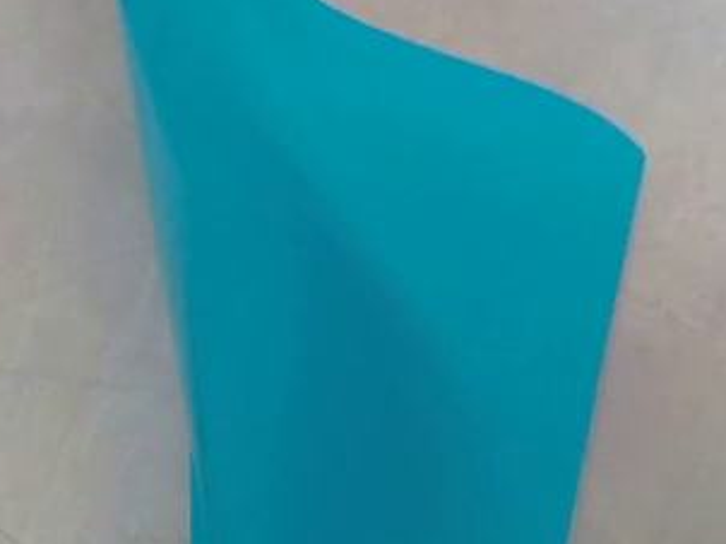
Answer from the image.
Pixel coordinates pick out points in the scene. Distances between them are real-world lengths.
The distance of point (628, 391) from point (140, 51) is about 0.091 m.
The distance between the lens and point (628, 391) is 0.142 m.
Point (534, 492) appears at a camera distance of 0.131 m.
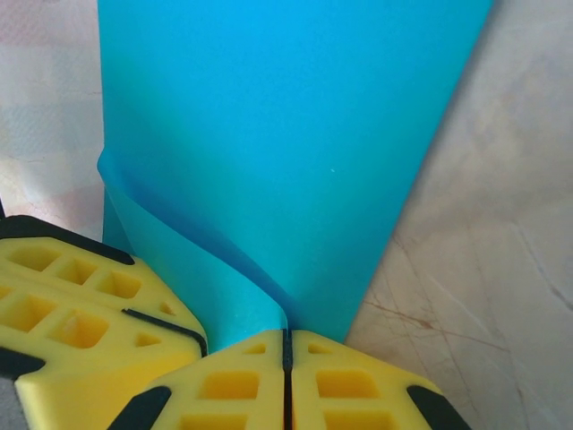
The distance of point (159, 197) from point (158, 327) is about 0.039 m.
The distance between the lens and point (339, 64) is 0.063 m.
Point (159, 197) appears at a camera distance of 0.108 m.
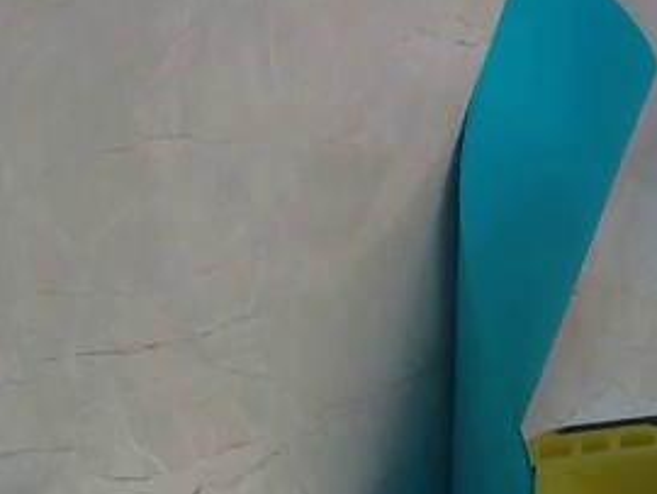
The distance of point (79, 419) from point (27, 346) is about 0.018 m.
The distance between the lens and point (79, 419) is 0.148 m.
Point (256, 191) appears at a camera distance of 0.166 m.
